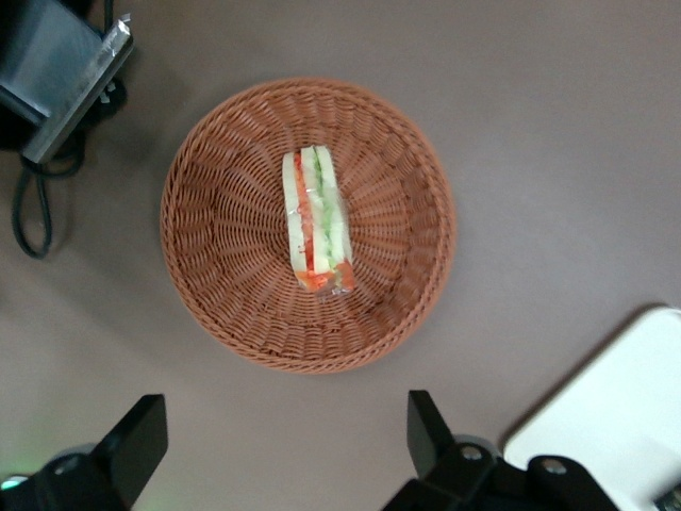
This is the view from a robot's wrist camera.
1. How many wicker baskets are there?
There is one wicker basket.
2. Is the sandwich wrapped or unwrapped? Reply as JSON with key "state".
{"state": "wrapped"}
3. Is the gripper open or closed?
The gripper is open.
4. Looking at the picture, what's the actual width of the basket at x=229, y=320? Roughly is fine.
It measures about 29 cm.
